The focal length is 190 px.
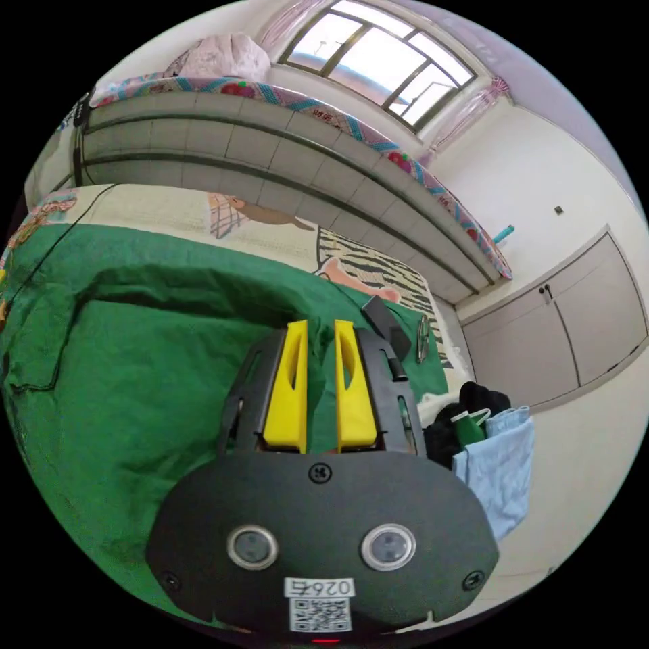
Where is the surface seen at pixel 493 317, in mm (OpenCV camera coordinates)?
(1795, -122, 1536)

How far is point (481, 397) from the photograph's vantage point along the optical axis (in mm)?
343

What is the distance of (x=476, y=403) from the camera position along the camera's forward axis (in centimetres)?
33.9

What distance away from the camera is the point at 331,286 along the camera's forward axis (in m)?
0.485

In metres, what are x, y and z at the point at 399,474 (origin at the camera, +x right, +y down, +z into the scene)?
(0.022, 0.042, 0.043)

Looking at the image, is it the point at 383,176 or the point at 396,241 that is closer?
the point at 383,176

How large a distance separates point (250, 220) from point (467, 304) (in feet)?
7.633

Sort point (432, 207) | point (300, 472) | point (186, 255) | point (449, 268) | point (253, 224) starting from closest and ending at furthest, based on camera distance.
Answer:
1. point (300, 472)
2. point (186, 255)
3. point (253, 224)
4. point (432, 207)
5. point (449, 268)

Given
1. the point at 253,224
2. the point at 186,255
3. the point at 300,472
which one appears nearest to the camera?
the point at 300,472

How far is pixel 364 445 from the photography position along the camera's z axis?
0.198 feet

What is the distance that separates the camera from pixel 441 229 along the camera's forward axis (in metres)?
1.100

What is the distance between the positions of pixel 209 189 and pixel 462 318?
2.564m

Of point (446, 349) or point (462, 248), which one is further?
point (462, 248)

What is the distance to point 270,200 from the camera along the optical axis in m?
0.906

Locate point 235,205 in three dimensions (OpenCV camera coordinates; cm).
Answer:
(-27.4, -37.6, 47.1)

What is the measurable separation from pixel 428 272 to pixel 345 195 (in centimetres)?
102.7

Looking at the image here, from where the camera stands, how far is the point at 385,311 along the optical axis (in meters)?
0.533

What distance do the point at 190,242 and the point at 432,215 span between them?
4.401ft

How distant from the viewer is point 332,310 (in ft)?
1.487

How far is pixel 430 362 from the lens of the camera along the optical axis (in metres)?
0.580

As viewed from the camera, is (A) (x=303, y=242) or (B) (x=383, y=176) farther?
(B) (x=383, y=176)

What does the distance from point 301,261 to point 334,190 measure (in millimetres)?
718

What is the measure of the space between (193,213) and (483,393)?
34.87 inches
